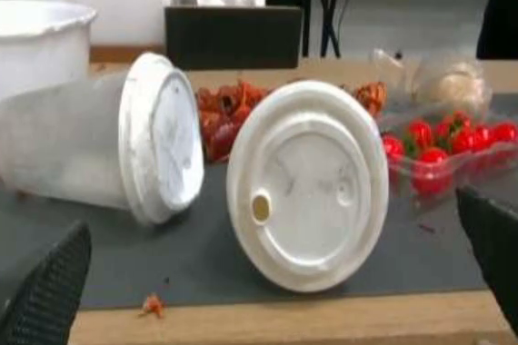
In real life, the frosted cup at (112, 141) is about 6.1 inches long.
